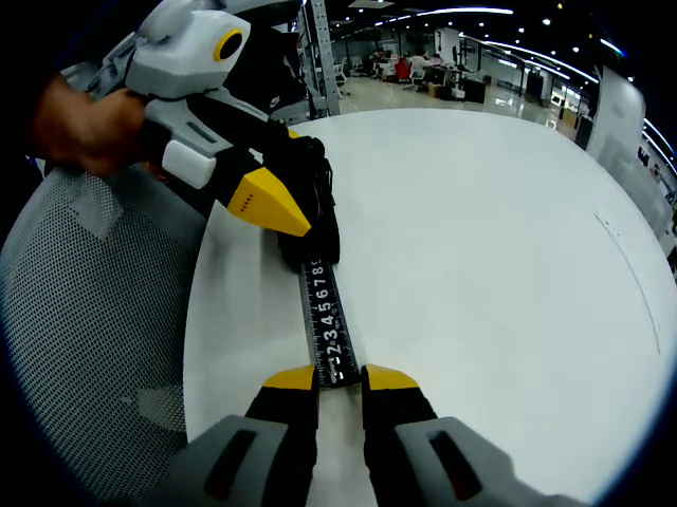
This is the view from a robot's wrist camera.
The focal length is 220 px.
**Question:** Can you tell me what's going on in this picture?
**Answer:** Yellow-tipped grippers are handling a black tape measure on a white table, with an office-like room in the background.

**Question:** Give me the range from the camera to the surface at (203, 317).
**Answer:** 160 mm

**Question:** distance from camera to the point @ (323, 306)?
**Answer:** 139 mm

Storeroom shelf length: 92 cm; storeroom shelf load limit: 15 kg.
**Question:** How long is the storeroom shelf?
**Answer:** The storeroom shelf is 92 cm long.

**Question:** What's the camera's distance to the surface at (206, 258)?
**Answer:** 201 mm

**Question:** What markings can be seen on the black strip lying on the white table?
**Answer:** It has white numbers and small tick marks along it.

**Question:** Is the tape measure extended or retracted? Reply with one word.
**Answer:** Extended

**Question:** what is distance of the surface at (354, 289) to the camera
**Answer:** 162 mm

